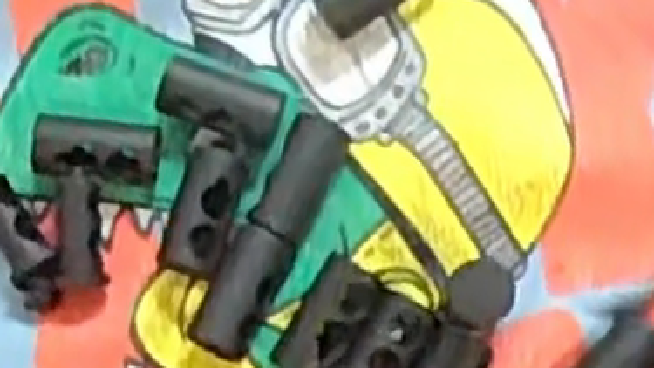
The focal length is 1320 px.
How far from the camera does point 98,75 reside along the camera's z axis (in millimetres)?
198

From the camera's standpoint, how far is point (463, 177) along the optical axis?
0.19 metres

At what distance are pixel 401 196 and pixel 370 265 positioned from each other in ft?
0.04

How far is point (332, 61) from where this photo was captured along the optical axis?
0.20m

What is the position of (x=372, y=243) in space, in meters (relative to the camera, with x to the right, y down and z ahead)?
(0.007, 0.009, 0.191)

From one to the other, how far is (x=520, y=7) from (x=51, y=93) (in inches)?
2.82

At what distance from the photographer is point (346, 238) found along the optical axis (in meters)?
0.19

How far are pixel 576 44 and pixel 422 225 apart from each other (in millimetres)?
36

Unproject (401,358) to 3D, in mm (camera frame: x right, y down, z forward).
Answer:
(10, 24, 184)

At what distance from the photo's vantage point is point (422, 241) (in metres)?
0.19

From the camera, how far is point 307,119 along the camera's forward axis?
193mm

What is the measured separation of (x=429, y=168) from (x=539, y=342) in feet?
0.10

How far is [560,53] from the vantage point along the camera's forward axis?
19.7cm

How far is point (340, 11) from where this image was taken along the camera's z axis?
194mm

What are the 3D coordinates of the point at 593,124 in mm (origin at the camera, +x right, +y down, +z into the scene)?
(39, -9, 194)

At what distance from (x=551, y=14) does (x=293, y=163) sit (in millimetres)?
45

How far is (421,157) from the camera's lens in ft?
0.62
